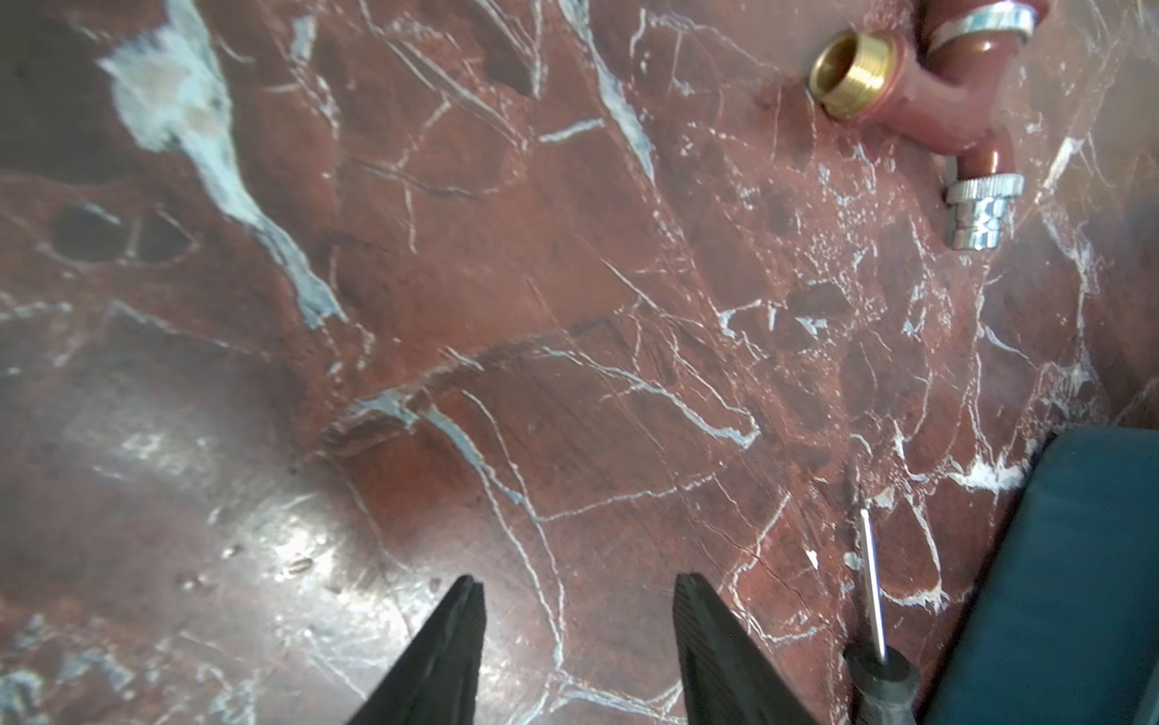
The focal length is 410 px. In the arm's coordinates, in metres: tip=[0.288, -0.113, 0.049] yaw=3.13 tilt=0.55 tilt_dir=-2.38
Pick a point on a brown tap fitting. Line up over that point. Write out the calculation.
Brown tap fitting: at (871, 84)
Going straight down, the gripper lands at: (531, 518)
Gap right in the image ≈ 0.113 m
Gap up in the image ≈ 0.133 m
Image right, in the arm's axes = (cos(yaw), sin(yaw)) = (cos(3.13), sin(3.13)) = (-1.000, 0.012)
Image up, in the arm's axes = (-sin(yaw), cos(yaw)) = (-0.012, -1.000)
Move = gap right × image right + gap up × image up = 0.113 × (-1.000, 0.012) + 0.133 × (-0.012, -1.000) = (-0.115, -0.132) m
Goal = tip + move = (0.288, -0.113) + (-0.115, -0.132) = (0.173, -0.245) m
Distance to move = √((-0.115)² + (-0.132)²) = 0.175 m
Lined up already (within 0.02 m)? 0.175 ≥ 0.02, so no
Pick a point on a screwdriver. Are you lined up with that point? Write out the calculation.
Screwdriver: at (883, 673)
Going straight down, the gripper lands at: (531, 518)
Gap right in the image ≈ 0.148 m
Gap up in the image ≈ -0.082 m
Image right, in the arm's axes = (cos(yaw), sin(yaw)) = (cos(3.13), sin(3.13)) = (-1.000, 0.012)
Image up, in the arm's axes = (-sin(yaw), cos(yaw)) = (-0.012, -1.000)
Move = gap right × image right + gap up × image up = 0.148 × (-1.000, 0.012) + (-0.082) × (-0.012, -1.000) = (-0.147, 0.084) m
Goal = tip + move = (0.288, -0.113) + (-0.147, 0.084) = (0.141, -0.029) m
Distance to move = √((-0.147)² + 0.084²) = 0.169 m
Lined up (within 0.02 m)? 0.169 ≥ 0.02, so no
